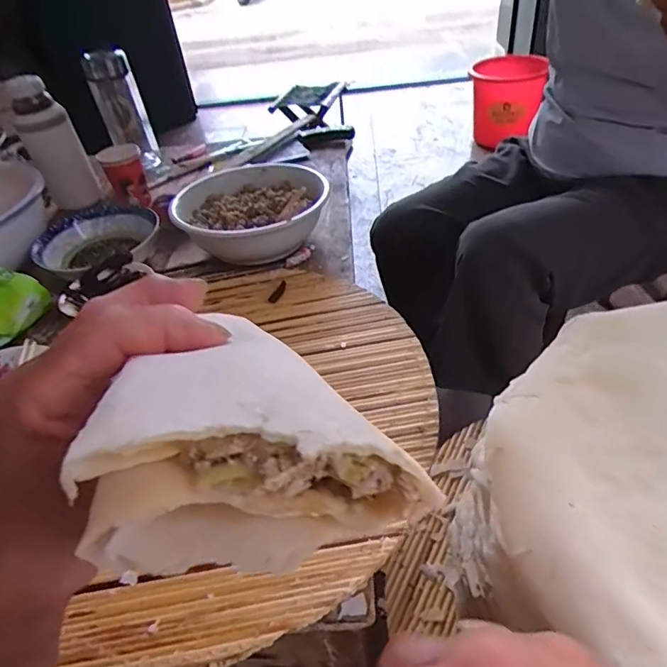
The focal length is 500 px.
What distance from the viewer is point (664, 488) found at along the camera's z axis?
13.15 inches

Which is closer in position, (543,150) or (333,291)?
(333,291)

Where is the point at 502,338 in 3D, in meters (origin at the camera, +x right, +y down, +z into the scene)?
(0.248, 0.007, 0.738)

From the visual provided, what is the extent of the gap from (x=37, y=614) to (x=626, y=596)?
0.988 ft

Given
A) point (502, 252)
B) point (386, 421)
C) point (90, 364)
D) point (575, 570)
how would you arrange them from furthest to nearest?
point (502, 252), point (386, 421), point (575, 570), point (90, 364)

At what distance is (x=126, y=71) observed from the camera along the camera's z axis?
1.021 meters

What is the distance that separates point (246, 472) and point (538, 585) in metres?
0.284

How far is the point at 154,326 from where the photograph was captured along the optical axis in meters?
0.183

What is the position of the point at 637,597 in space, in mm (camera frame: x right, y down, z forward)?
(175, 152, 289)

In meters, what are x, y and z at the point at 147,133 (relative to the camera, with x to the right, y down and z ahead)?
(-0.426, -0.459, 1.150)

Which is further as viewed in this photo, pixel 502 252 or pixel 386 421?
pixel 502 252

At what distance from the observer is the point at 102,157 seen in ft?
3.384

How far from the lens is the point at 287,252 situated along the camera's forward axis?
2.356ft

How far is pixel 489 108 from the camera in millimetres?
2147

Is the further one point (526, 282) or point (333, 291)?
point (526, 282)

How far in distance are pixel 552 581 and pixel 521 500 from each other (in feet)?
0.172

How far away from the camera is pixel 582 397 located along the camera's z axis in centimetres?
39.2

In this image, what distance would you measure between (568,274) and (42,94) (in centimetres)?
98.2

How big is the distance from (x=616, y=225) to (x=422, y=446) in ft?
1.649

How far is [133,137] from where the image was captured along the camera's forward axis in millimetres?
1147

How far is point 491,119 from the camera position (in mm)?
2157

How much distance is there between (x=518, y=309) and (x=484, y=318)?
1.89 inches

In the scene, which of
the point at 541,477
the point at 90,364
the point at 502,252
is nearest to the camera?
the point at 90,364
